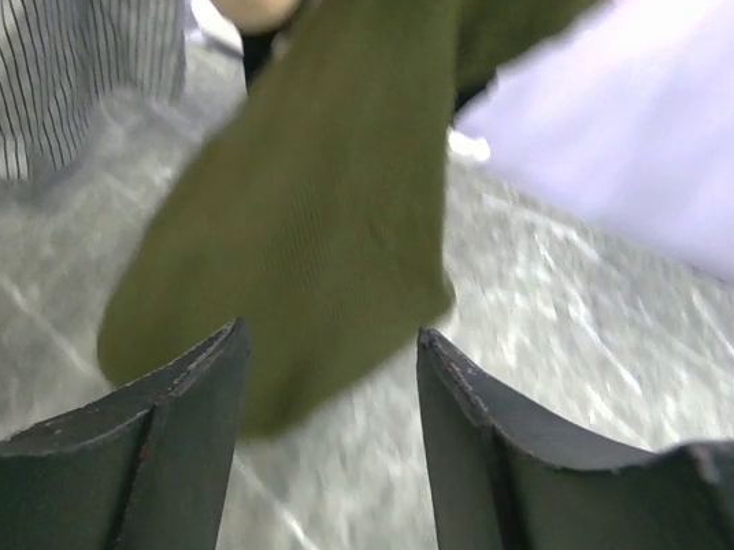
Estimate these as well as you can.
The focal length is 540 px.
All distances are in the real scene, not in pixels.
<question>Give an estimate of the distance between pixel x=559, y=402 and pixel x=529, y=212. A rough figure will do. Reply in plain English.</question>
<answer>22 cm or so.</answer>
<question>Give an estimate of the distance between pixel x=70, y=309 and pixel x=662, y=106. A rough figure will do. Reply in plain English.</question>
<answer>54 cm or so.</answer>
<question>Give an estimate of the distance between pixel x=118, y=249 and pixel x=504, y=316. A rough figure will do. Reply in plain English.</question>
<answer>30 cm or so.</answer>
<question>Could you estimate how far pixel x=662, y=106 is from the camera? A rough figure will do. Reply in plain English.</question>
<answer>Looks like 51 cm.</answer>
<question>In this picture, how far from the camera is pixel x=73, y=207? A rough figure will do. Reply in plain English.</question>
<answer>Somewhere near 39 cm.</answer>
